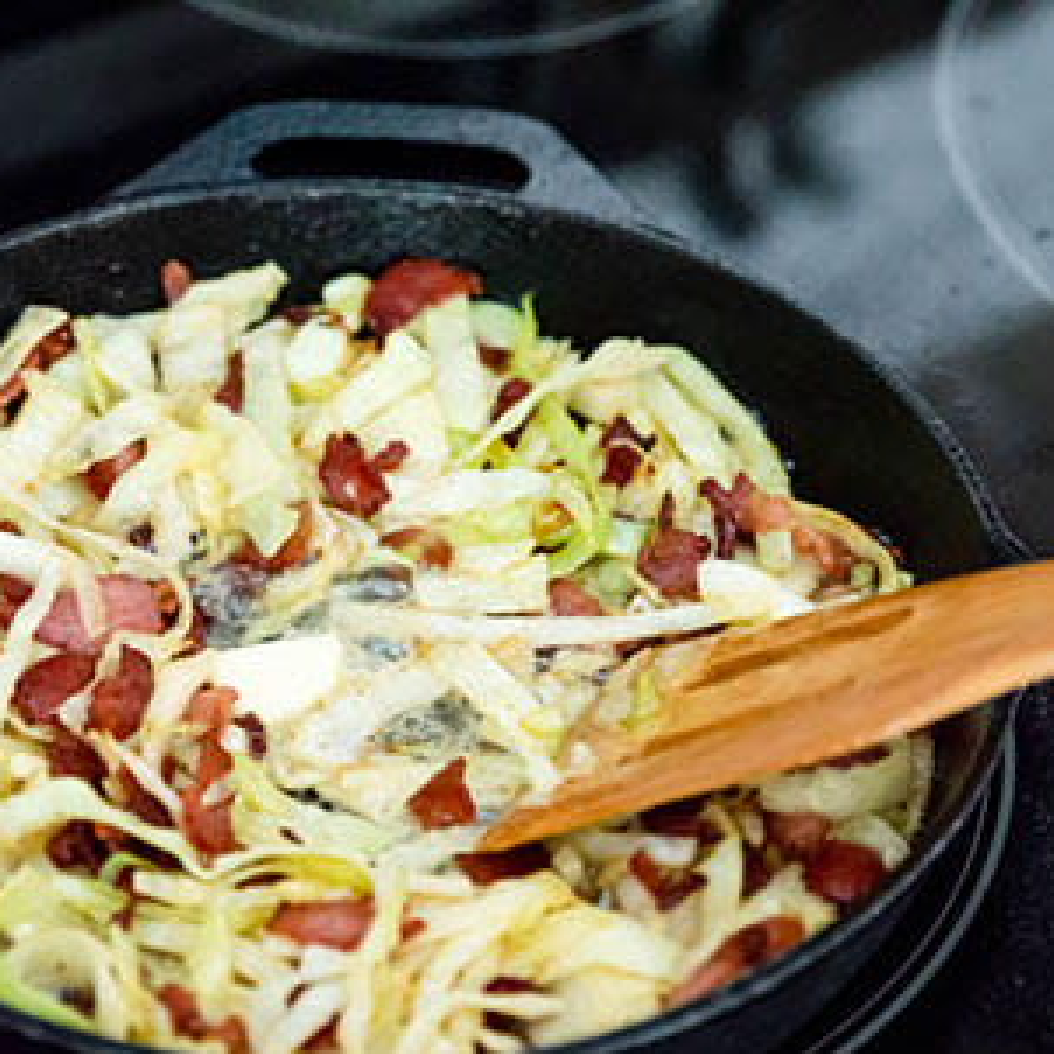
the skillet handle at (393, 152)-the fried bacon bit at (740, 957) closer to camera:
The fried bacon bit.
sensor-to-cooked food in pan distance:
75 cm.
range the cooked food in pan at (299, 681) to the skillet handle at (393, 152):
20 cm.
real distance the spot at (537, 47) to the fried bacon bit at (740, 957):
35 cm.
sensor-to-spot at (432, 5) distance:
97 cm.
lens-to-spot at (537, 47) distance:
95 cm.
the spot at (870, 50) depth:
96 cm.
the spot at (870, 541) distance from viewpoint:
78 cm.
